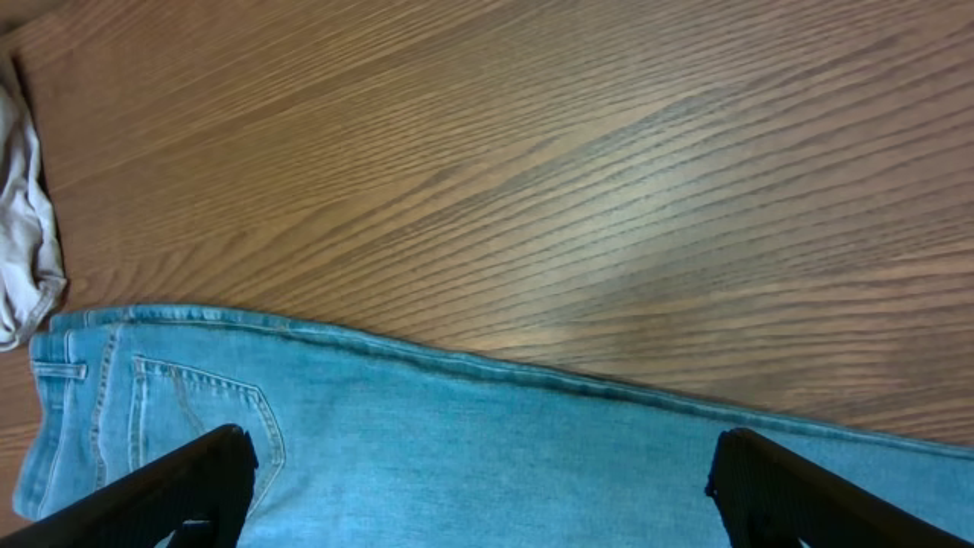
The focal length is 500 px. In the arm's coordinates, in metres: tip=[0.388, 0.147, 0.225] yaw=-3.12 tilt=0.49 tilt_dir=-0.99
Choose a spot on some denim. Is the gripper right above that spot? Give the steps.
Denim: at (431, 448)
Going straight down, the gripper lands at: (582, 318)
Offset right in the image ≈ -0.103 m
Offset up in the image ≈ -0.096 m
Image right, in the arm's axes = (cos(yaw), sin(yaw)) = (cos(-3.12), sin(-3.12)) = (-1.000, -0.022)
Image up, in the arm's axes = (-sin(yaw), cos(yaw)) = (0.022, -1.000)
Move = offset right * image right + offset up * image up = -0.103 * (-1.000, -0.022) + (-0.096) * (0.022, -1.000) = (0.101, 0.098) m
Goal = tip + move = (0.388, 0.147) + (0.101, 0.098) = (0.489, 0.245) m
Length of the move = sqrt(0.101^2 + 0.098^2) = 0.141 m
Lined up (within 0.02 m)? 0.141 >= 0.02, so no
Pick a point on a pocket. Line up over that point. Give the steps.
Pocket: at (187, 401)
Going straight down, the gripper lands at: (582, 318)
Offset right in the image ≈ -0.309 m
Offset up in the image ≈ -0.078 m
Image right, in the arm's axes = (cos(yaw), sin(yaw)) = (cos(-3.12), sin(-3.12)) = (-1.000, -0.022)
Image up, in the arm's axes = (-sin(yaw), cos(yaw)) = (0.022, -1.000)
Move = offset right * image right + offset up * image up = -0.309 * (-1.000, -0.022) + (-0.078) * (0.022, -1.000) = (0.307, 0.085) m
Goal = tip + move = (0.388, 0.147) + (0.307, 0.085) = (0.695, 0.232) m
Length of the move = sqrt(0.307^2 + 0.085^2) = 0.319 m
Lined up already (within 0.02 m)? 0.319 >= 0.02, so no
